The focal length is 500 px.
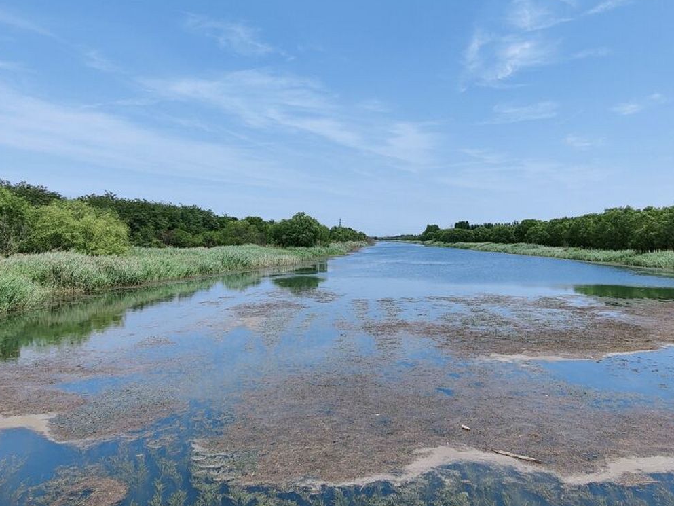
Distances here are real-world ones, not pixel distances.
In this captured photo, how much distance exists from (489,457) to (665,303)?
20381 millimetres

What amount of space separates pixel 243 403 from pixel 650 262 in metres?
55.1

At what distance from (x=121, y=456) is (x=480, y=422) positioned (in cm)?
521

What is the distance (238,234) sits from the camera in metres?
73.9

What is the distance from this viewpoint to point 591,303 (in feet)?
74.5

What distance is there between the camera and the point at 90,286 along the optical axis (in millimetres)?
27462

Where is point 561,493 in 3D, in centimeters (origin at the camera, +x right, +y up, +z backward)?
(255, -268, -567)

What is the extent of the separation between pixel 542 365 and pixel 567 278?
2956 cm

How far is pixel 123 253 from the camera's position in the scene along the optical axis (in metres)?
36.0

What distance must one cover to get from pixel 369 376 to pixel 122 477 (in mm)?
5582

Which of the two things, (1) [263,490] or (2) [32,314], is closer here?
(1) [263,490]

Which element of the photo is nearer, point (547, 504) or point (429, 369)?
point (547, 504)

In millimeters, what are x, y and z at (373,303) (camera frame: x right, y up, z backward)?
(1843, -2320, -23943)

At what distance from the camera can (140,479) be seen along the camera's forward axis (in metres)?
6.33

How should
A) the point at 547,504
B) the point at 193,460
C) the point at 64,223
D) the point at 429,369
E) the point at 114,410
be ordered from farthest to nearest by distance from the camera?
1. the point at 64,223
2. the point at 429,369
3. the point at 114,410
4. the point at 193,460
5. the point at 547,504

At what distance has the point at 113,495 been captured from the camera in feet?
19.6

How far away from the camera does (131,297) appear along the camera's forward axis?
2606 cm

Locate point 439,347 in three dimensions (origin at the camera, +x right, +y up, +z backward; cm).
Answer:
(289, -256, -1383)

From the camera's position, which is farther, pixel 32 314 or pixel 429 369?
pixel 32 314

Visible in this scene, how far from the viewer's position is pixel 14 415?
29.1 feet

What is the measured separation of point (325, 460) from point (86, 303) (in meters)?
20.2

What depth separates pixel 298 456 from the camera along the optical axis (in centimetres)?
691

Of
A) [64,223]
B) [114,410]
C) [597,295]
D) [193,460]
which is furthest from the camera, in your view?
[64,223]
